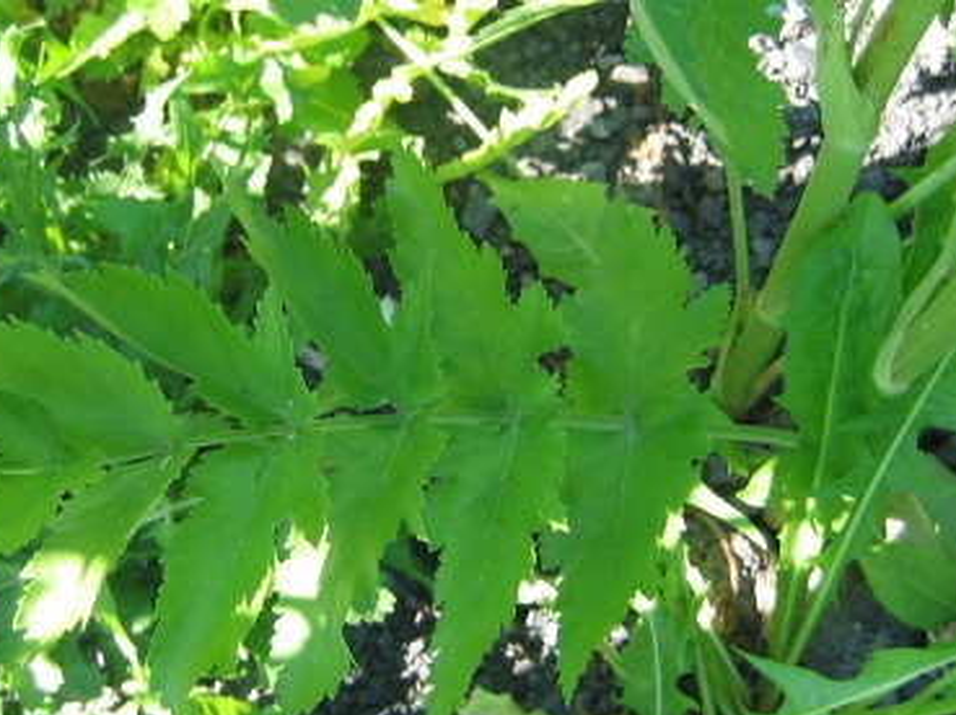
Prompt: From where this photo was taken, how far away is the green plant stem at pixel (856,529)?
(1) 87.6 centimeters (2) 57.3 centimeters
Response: (2)

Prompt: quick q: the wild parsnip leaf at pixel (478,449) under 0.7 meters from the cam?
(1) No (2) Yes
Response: (2)

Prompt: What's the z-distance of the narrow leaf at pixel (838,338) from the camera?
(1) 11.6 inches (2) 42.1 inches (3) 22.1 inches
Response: (3)

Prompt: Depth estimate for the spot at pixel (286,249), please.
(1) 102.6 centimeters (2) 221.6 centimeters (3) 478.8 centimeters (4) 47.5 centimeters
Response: (4)

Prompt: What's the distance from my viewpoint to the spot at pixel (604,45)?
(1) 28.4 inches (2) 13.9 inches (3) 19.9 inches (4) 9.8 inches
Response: (1)

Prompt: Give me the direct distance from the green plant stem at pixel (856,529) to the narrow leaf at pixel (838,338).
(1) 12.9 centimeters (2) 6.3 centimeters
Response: (2)

